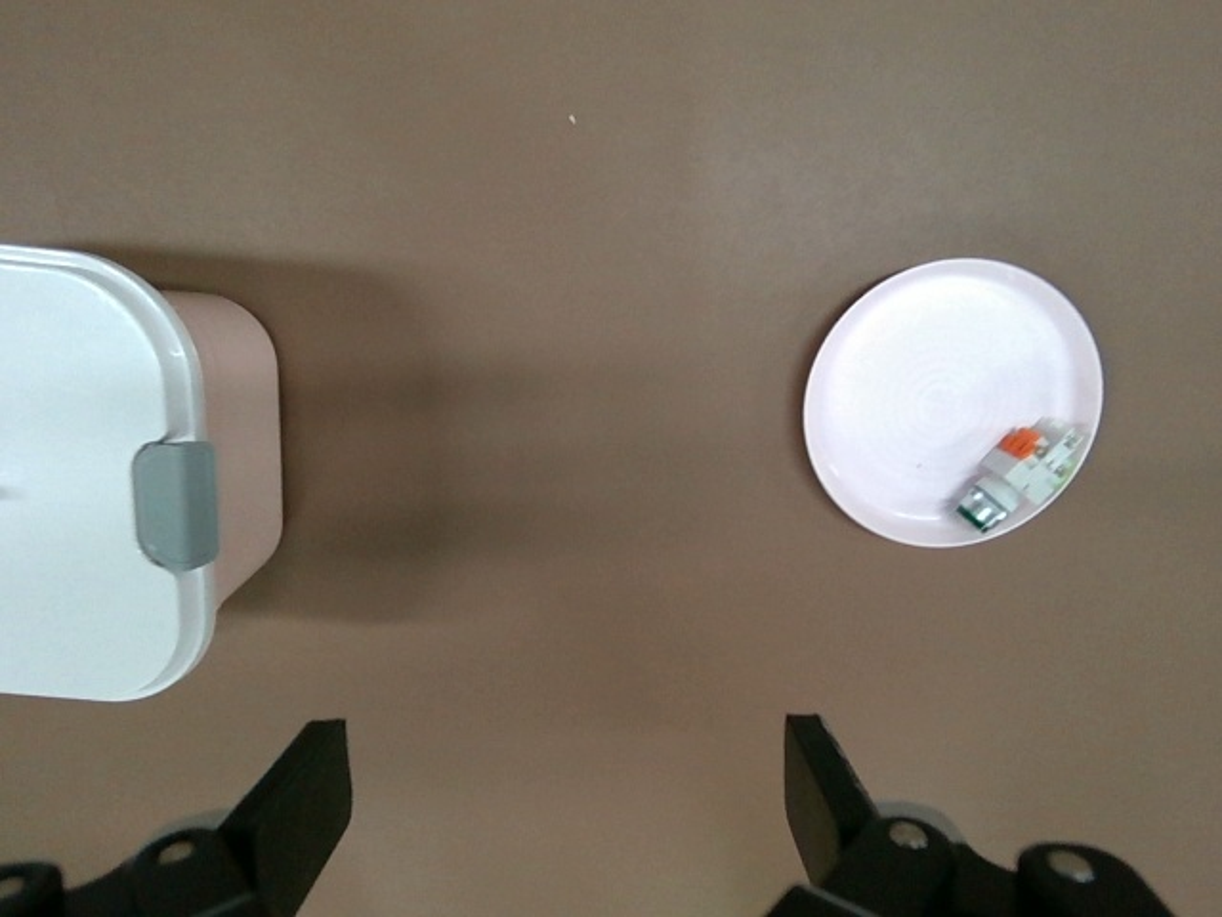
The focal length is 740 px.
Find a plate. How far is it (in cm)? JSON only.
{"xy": [961, 352], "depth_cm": 47.3}
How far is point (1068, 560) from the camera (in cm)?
50.2
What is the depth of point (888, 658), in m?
0.53
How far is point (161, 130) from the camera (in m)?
0.47
